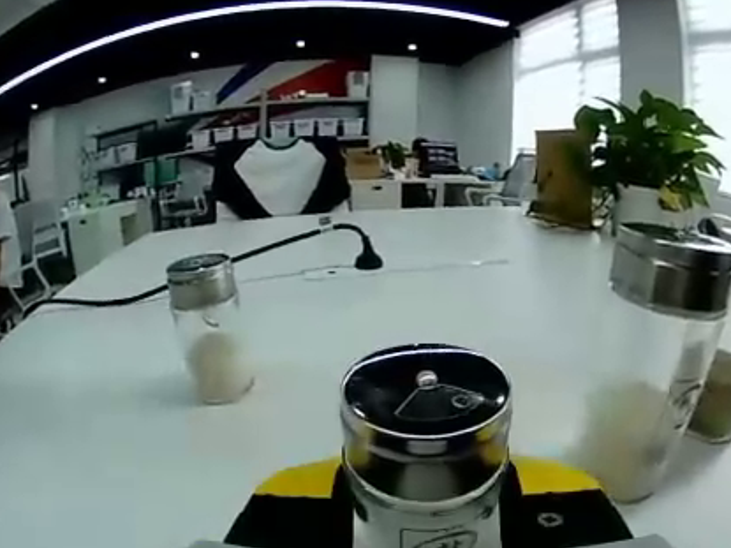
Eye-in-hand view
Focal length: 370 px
Looking through the camera, the spot at (467, 457) is about 7.2 cm away.
The distance between the lens and the spot at (631, 293) is 10.4 cm.
The real-world distance between the spot at (376, 189) and the spot at (330, 437) is approximately 269.9 cm.
The camera is separated from the spot at (534, 360) by 25.0 cm.
As far as I can tell, the spot at (330, 437) is 18.9 cm from the camera.
